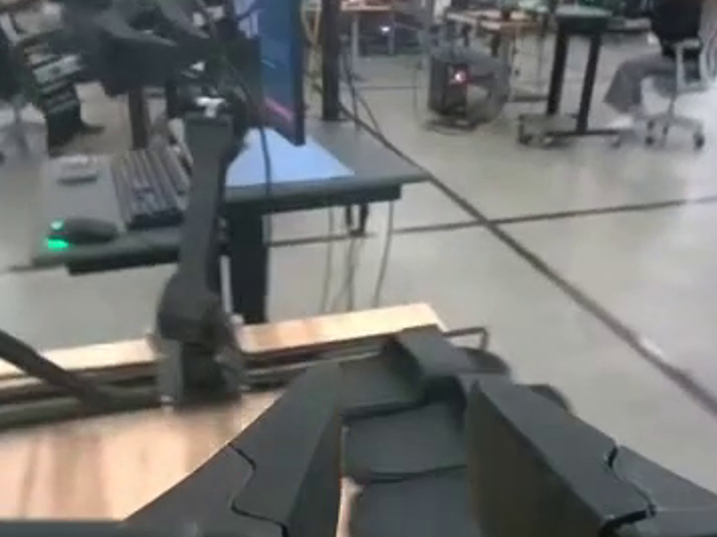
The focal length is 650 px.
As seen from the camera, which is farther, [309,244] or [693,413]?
[309,244]

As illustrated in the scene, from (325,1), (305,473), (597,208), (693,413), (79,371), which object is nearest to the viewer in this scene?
(305,473)

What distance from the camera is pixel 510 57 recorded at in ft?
19.41

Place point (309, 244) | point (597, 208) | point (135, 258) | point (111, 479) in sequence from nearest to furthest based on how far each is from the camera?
point (111, 479) < point (135, 258) < point (309, 244) < point (597, 208)

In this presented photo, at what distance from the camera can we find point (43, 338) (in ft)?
8.49

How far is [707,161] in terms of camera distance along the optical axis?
16.470 ft

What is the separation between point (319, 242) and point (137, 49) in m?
2.93

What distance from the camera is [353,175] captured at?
4.461 ft

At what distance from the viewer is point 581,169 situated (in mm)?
4783

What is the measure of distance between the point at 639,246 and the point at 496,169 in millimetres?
1403

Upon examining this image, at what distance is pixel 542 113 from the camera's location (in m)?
5.89

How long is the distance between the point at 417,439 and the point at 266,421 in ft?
1.77

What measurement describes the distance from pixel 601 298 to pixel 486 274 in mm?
543

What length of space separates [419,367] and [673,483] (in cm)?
59.3

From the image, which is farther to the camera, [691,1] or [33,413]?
[691,1]

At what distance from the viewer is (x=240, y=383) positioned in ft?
3.03

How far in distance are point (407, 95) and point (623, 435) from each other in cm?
481.0

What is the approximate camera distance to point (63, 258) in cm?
117.6

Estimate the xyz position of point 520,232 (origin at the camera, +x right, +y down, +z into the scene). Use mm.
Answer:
(917, -205, 3735)

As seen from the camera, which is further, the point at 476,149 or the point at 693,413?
the point at 476,149

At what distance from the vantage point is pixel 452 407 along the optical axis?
639 mm

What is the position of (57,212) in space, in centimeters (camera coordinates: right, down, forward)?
(-62.9, -11.8, 133.6)

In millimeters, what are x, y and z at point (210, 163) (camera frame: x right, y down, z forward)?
(-187, -131, 814)
